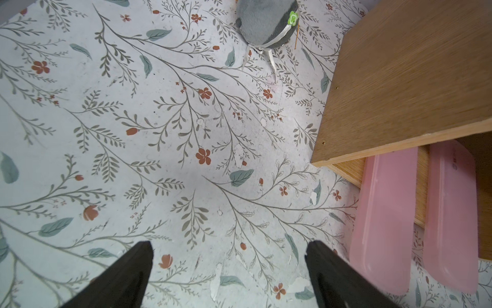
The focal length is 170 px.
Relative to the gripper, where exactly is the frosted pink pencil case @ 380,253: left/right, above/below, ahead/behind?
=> right: 17.5 cm / down: 10.6 cm / forward: 7.0 cm
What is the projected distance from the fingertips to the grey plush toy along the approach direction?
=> 18.0 cm
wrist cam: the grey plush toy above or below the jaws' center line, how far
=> up: 12.6 cm
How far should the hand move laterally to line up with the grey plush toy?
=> right: 3.9 cm
